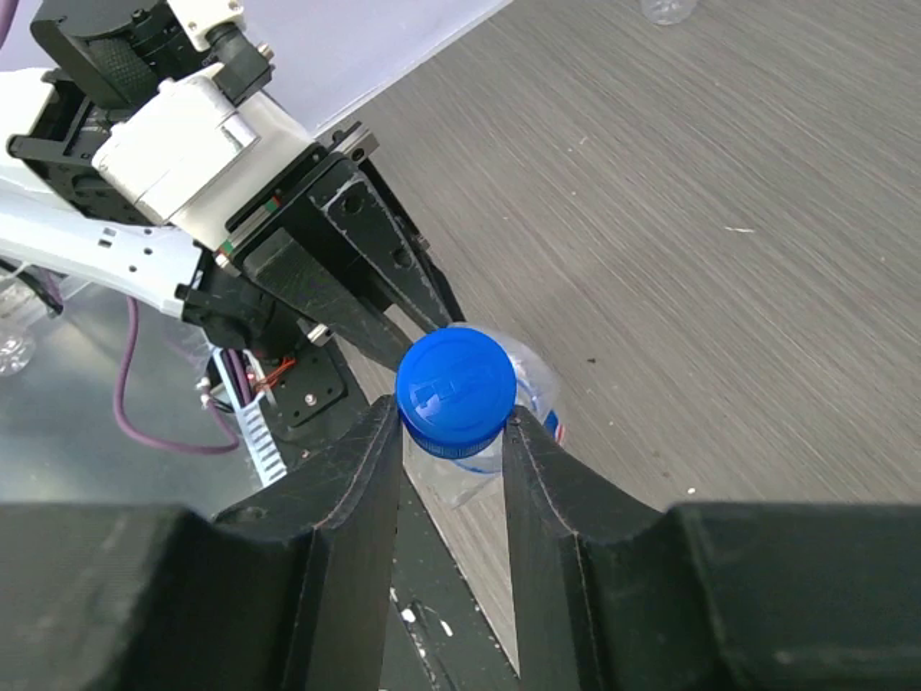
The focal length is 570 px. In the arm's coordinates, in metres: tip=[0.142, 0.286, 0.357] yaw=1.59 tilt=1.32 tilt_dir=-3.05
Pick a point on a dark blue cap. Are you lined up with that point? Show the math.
Dark blue cap: at (455, 377)
Going straight down, the gripper lands at: (452, 412)
Gap right in the image: about 0.006 m
Gap up in the image: about 0.002 m
Image right, in the arm's axes = (cos(yaw), sin(yaw)) = (cos(1.59), sin(1.59)) = (-0.019, 1.000)
Image up, in the arm's axes = (-sin(yaw), cos(yaw)) = (-1.000, -0.019)
Move = gap right * image right + gap up * image up = 0.006 * (-0.019, 1.000) + 0.002 * (-1.000, -0.019) = (-0.002, 0.006) m
Goal = tip + move = (0.142, 0.286) + (-0.002, 0.006) = (0.140, 0.292) m
Distance to move = sqrt((-0.002)^2 + 0.006^2) = 0.006 m
Lined up (within 0.02 m)? 0.006 < 0.02, so yes
